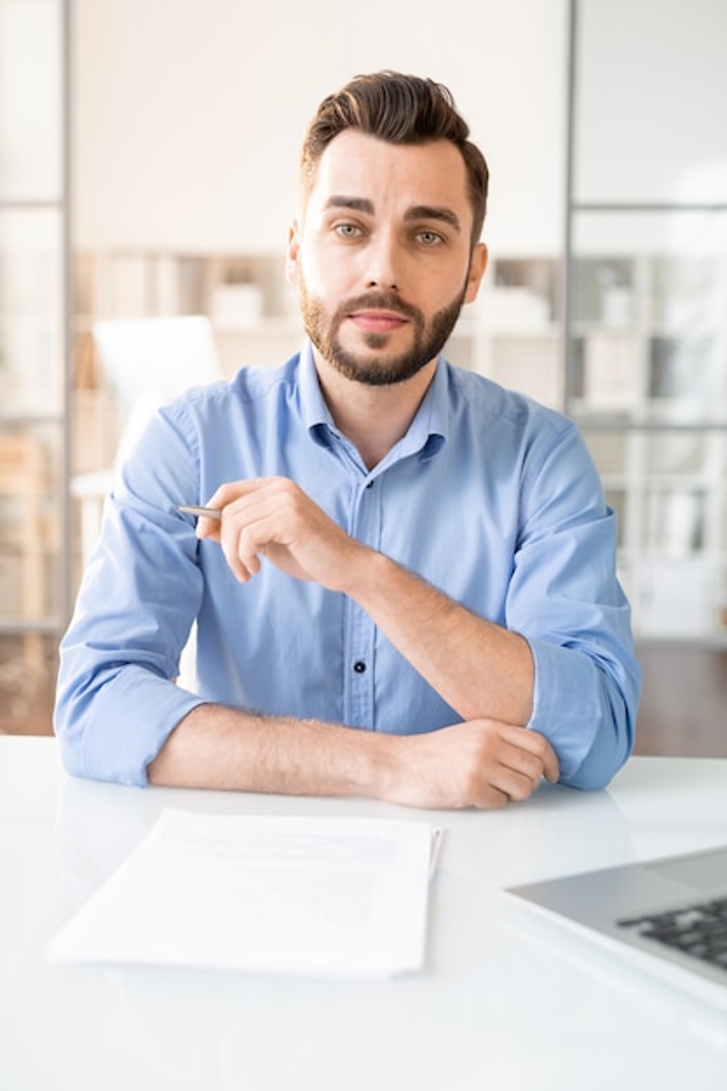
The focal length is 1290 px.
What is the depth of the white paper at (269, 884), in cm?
85.2
